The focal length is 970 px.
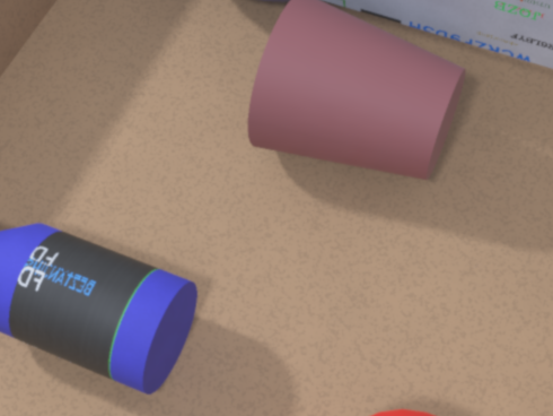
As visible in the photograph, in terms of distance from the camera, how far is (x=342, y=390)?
0.427 metres

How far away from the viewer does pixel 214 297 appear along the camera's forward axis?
0.451 metres

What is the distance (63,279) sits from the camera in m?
0.399

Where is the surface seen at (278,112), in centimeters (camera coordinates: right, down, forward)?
(0.1, -4.3, 44.0)

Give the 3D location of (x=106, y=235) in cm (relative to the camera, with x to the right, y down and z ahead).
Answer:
(-8.2, 1.3, 46.9)

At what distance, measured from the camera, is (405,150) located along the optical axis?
43.5cm

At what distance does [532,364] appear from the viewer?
0.432m

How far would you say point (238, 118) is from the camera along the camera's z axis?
0.505 metres

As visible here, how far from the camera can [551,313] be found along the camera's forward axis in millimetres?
445

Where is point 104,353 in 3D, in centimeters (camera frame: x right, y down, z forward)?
(-7.0, 5.9, 39.5)

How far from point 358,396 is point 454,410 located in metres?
0.042

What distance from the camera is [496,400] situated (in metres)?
0.424

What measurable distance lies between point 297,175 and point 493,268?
10.6 centimetres

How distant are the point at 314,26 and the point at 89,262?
0.145 m

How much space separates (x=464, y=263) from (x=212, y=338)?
0.404ft

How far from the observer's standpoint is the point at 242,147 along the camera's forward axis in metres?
0.495
